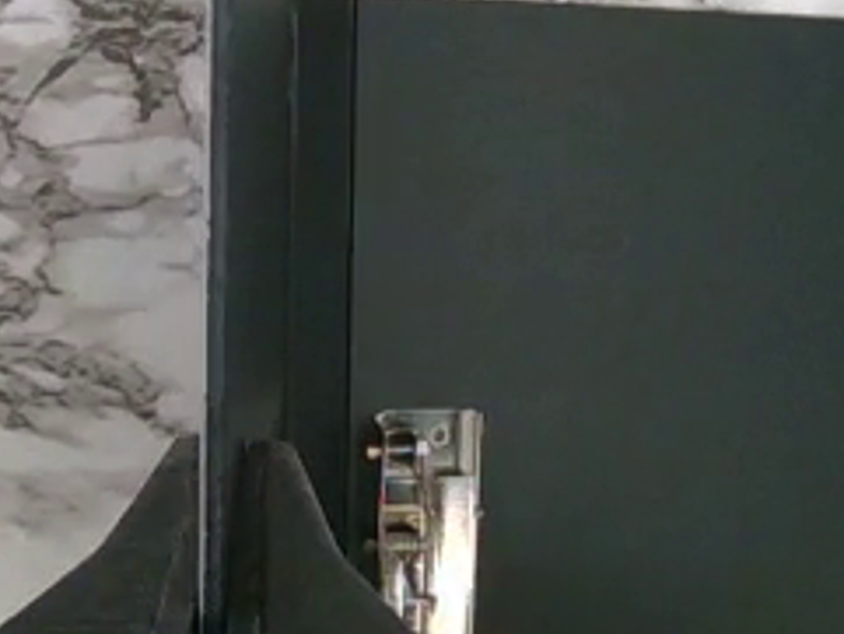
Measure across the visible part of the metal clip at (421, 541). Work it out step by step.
Physical span ≈ 2.6 cm
Opposite edges: (376, 540), (474, 544)
Span in the image = √((474 − 376)² + (544 − 540)²) = 98 px
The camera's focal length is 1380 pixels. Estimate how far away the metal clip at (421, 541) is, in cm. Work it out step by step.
Depth = focal length × physical span ÷ span in the image = 1380 × 2.6 ÷ 98 = 36.6 cm
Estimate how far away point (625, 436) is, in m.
0.364
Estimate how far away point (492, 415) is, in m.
0.354
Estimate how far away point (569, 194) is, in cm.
35.4
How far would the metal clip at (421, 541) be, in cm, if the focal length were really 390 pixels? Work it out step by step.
Depth = focal length × physical span ÷ span in the image = 390 × 2.6 ÷ 98 = 10.3 cm
